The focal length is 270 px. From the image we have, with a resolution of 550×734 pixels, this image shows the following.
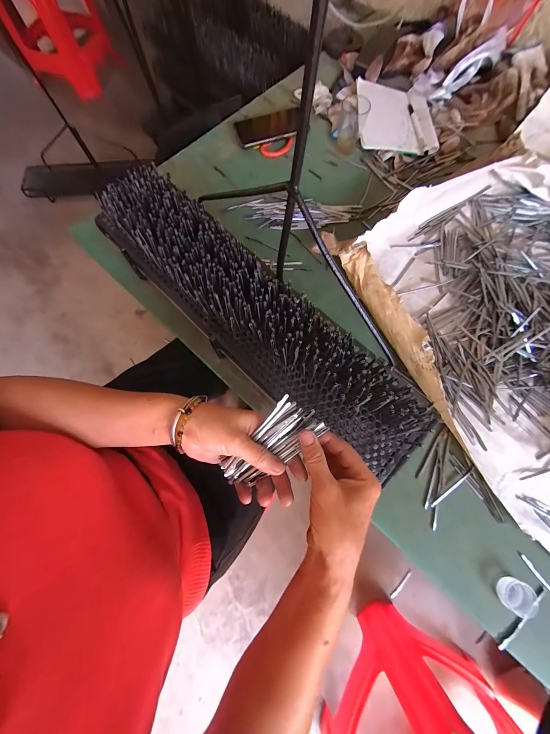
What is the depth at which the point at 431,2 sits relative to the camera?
0.73 meters

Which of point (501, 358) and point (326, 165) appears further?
point (326, 165)

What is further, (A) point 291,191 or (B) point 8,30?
(B) point 8,30

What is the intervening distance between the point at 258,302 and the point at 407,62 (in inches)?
33.22

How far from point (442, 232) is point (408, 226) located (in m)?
0.07

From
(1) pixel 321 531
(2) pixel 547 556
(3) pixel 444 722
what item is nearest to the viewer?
(1) pixel 321 531

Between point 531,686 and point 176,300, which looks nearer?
point 176,300

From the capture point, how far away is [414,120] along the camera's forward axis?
634 millimetres

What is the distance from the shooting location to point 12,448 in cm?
23.6

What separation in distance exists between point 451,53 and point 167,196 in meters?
0.83

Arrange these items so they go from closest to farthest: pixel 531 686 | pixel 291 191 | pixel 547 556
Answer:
pixel 291 191
pixel 547 556
pixel 531 686

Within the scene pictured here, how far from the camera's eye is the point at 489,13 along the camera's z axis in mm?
657

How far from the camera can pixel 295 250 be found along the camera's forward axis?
539 mm

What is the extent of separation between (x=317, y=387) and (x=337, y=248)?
0.923 feet

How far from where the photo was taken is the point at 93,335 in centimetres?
113.8

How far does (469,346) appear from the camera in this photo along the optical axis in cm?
48.2

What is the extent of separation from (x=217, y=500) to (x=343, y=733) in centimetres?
83.6

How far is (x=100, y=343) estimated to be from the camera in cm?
113.2

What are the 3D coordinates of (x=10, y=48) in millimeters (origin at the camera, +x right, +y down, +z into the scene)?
(-1597, -1923, 1648)

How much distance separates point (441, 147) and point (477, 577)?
82.8 centimetres

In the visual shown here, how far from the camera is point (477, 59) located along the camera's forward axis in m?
0.66

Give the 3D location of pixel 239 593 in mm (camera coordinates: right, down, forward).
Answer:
(-120, 764, 921)

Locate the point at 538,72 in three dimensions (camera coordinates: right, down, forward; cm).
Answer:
(59.7, -66.7, 61.8)
